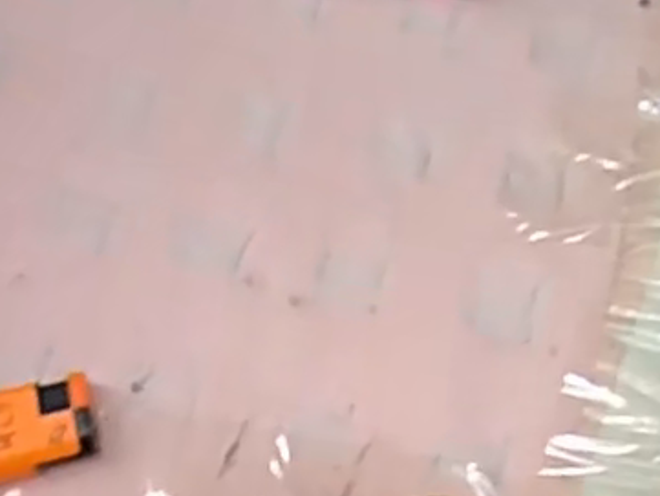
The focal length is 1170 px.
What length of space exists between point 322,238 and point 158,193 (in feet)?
0.17

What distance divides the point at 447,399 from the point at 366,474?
0.102 feet

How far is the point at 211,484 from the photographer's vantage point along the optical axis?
12.62 inches

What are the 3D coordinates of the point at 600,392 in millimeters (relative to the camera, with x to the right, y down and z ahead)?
(76, 41, 327)

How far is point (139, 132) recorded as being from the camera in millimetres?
367

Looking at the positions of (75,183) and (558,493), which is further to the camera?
(75,183)

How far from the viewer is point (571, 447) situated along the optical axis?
322mm

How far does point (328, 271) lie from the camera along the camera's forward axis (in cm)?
34.7

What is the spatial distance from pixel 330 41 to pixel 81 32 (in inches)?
3.22

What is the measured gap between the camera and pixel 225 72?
0.38 meters

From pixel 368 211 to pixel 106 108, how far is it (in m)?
0.09

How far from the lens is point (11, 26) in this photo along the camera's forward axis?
38.9 centimetres

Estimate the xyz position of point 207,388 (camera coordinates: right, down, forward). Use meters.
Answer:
(-0.035, 0.040, 0.335)

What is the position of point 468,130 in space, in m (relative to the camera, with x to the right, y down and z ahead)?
(0.043, -0.036, 0.363)

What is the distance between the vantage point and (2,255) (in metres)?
0.35

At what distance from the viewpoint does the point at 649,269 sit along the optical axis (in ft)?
1.12

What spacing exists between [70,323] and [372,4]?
14.0 centimetres

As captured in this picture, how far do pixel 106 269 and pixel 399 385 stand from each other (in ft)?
0.30

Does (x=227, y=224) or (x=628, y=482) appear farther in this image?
(x=227, y=224)

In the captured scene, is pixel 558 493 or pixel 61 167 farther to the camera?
pixel 61 167

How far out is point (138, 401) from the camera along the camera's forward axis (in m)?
0.33
